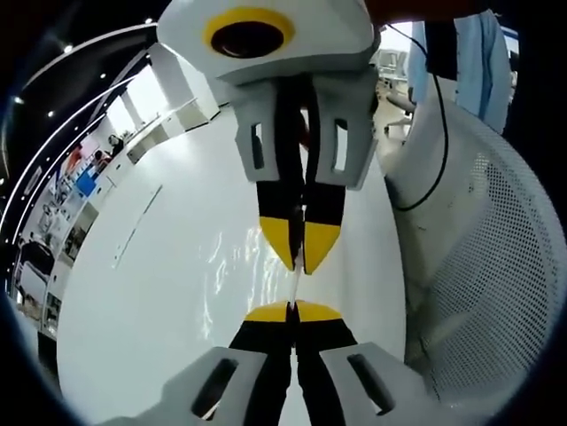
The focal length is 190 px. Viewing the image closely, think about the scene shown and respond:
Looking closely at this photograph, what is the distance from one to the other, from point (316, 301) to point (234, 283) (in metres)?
0.11

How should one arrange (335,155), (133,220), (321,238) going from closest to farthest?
(335,155)
(321,238)
(133,220)

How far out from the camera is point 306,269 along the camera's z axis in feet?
0.42

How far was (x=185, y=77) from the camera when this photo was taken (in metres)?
2.69

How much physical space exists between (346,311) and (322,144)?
0.17 m

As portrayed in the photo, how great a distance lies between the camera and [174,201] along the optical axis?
15.79 inches

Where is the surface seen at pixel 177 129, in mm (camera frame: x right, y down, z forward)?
(-1867, -1420, 2543)

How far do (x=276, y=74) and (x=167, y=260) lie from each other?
33.5 centimetres

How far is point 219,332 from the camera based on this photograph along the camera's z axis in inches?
7.34

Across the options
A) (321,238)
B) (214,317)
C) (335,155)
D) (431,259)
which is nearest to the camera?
(335,155)

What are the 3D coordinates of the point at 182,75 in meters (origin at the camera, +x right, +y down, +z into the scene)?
(-2.214, -2.867, 2.651)

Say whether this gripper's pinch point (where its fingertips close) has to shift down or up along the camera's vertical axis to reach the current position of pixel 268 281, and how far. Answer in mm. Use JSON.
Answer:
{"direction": "down", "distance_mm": 34}

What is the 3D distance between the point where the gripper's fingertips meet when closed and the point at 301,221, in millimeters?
47

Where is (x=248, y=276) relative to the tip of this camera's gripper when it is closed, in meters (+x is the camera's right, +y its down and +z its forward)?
(-0.049, 0.032, 0.107)

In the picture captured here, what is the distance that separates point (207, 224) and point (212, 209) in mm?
36

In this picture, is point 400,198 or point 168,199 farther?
point 168,199

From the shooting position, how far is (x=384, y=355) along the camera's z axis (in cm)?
4.8

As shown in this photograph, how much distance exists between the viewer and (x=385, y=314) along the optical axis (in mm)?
158

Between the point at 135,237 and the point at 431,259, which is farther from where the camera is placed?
the point at 135,237

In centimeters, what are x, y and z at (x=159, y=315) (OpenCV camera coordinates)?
(-20.3, 16.3, 21.2)

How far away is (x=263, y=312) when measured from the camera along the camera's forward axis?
0.09m

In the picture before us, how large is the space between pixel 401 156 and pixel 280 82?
0.838 ft

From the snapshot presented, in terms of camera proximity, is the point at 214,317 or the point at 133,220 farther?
the point at 133,220

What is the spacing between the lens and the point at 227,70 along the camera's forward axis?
2.53 inches

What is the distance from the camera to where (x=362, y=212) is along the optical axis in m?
0.25

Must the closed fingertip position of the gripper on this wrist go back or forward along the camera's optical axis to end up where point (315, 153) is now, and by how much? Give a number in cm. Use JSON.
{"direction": "back", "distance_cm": 2.7}

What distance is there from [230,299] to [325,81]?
24.2 cm
